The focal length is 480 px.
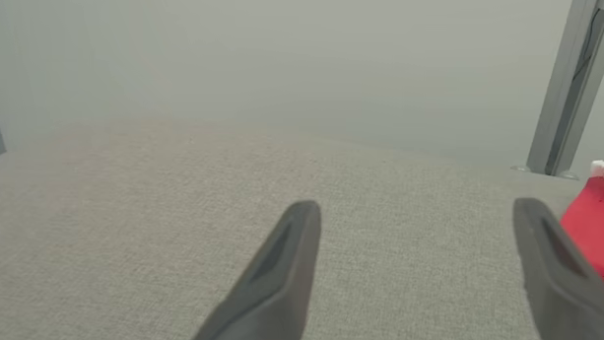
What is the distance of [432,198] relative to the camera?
366 millimetres

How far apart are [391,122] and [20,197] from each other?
0.502 meters

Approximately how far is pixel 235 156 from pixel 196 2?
428 millimetres

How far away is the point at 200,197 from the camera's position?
1.212 feet

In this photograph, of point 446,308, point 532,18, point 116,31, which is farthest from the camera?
point 116,31

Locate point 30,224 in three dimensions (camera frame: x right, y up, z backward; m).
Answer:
(-0.166, -0.034, -0.348)

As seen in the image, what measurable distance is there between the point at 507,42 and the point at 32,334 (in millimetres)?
612

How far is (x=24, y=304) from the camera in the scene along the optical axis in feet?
0.925

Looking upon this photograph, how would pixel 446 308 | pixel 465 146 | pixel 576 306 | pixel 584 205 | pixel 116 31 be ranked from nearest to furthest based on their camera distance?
pixel 576 306
pixel 446 308
pixel 584 205
pixel 465 146
pixel 116 31

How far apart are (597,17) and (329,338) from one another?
0.592 metres

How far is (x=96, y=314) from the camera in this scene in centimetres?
27.1

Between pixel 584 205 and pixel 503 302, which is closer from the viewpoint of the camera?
pixel 503 302

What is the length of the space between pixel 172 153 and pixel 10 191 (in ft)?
0.361

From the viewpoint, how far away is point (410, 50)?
2.261 ft

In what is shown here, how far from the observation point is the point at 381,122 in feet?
2.472

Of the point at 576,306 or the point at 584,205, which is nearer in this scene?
the point at 576,306

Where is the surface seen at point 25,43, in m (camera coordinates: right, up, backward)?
(-0.443, 0.207, -0.915)

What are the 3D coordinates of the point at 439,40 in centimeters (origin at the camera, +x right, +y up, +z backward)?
(19.5, 18.6, -66.7)

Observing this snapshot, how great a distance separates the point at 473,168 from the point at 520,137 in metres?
0.317

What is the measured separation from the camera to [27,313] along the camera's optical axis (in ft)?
0.904

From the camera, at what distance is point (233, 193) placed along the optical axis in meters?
0.374

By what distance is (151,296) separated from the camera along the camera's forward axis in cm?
28.1

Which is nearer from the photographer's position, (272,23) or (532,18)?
(532,18)
